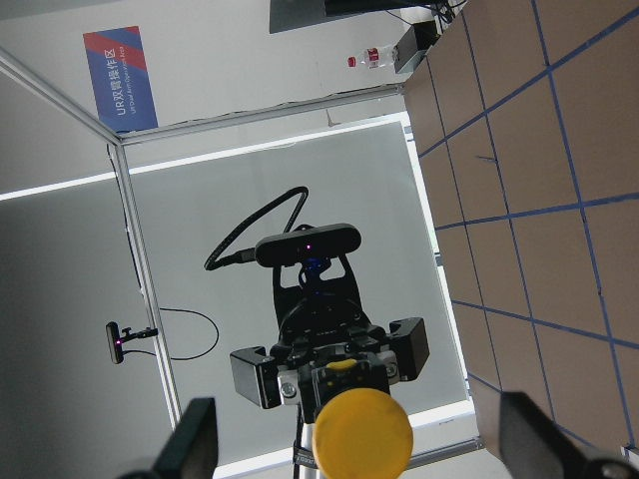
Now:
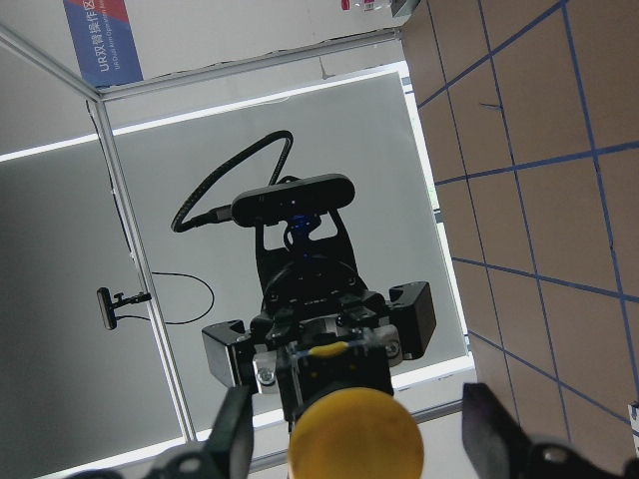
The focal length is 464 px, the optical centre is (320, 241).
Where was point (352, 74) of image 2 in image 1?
[357, 122]
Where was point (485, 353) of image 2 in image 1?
[485, 397]
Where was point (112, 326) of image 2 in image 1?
[118, 360]
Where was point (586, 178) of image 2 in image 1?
[574, 227]
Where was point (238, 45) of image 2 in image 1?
[249, 93]
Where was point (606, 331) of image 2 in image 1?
[598, 374]
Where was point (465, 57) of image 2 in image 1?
[463, 113]
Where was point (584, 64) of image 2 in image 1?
[569, 125]
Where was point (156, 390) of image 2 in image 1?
[154, 429]
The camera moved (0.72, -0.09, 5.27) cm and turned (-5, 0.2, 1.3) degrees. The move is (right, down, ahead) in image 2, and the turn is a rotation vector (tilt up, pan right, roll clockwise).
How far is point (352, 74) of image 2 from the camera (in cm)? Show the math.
Same point in image 1: (357, 122)
Lens distortion: small
Without the rotation = (357, 122) rotated by (5, -0.2, -1.3) degrees = (353, 77)
Disparity in y = 77 - 74 = 3 px, too small to triangulate
Depth by eye ~ 245.8 cm
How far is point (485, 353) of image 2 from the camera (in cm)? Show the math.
Same point in image 1: (485, 397)
Lens distortion: small
Without the rotation = (485, 397) rotated by (5, -0.2, -1.3) degrees = (482, 349)
Disparity in y = 349 - 353 = -4 px, too small to triangulate
Depth by eye ~ 134.5 cm
